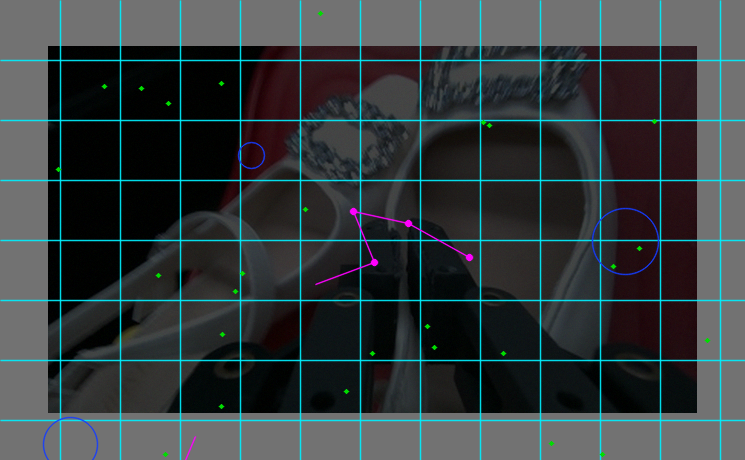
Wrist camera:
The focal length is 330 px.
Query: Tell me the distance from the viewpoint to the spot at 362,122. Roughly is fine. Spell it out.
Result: Fifteen centimetres
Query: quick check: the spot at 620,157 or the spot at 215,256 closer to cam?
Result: The spot at 620,157
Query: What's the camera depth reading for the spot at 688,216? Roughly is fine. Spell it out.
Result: Twelve centimetres
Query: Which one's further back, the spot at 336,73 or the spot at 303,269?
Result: The spot at 336,73
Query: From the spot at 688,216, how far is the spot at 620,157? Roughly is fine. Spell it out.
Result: Three centimetres
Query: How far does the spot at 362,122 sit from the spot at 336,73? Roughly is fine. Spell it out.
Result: Nine centimetres
